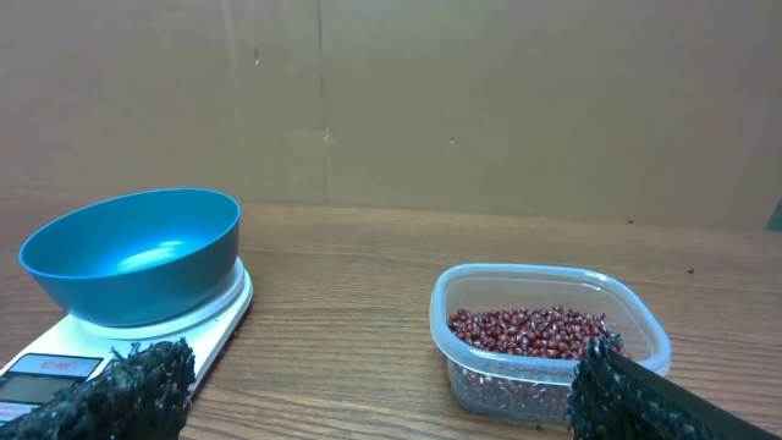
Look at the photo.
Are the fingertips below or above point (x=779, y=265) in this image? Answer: Below
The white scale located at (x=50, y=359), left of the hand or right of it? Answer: Left
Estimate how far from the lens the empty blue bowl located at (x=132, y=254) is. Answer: 406 millimetres
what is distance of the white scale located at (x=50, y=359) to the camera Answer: 313 millimetres
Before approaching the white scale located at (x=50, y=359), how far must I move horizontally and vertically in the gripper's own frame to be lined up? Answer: 269 millimetres left, then 162 millimetres down
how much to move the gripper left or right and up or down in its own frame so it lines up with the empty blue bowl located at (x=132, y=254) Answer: 265 millimetres left, then 132 millimetres down
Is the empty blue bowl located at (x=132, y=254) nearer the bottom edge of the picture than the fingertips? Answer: No
